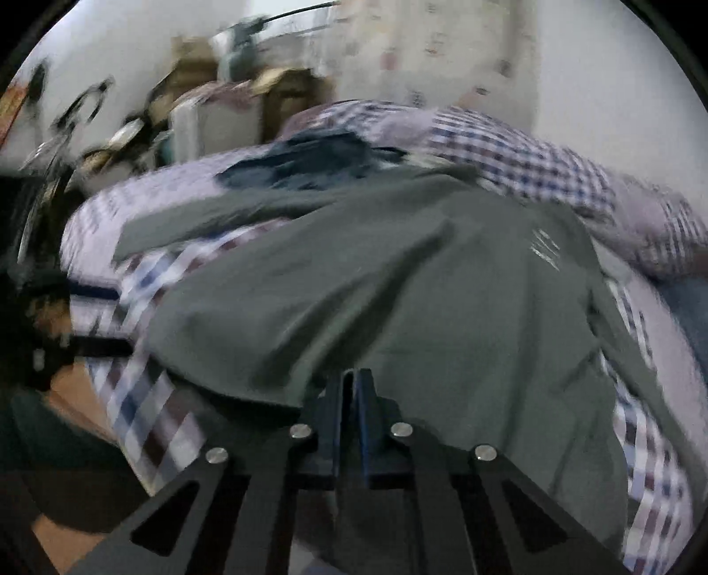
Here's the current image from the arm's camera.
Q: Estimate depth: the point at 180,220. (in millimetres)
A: 299 millimetres.
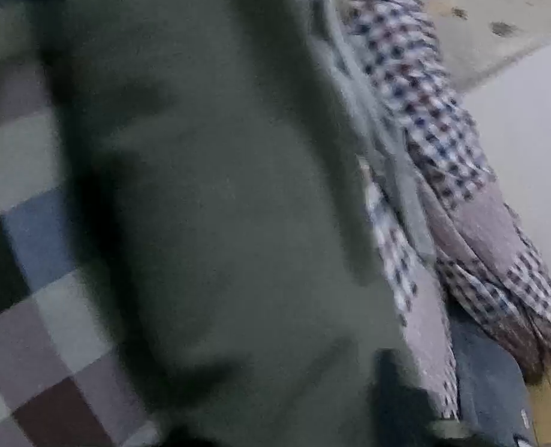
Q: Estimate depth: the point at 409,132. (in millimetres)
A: 856 millimetres.
